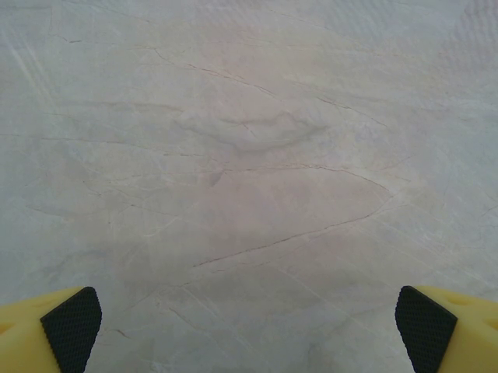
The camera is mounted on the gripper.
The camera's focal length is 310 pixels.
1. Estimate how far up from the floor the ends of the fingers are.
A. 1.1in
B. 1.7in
B. 1.7in
